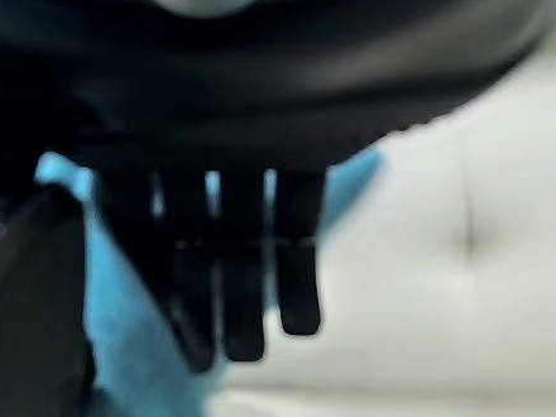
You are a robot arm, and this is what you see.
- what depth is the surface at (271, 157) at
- 8.0 centimetres
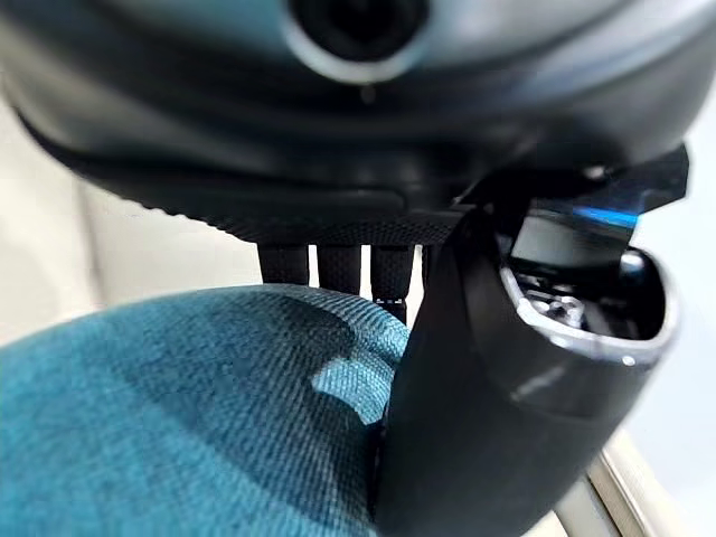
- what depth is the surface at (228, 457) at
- 7.0 centimetres
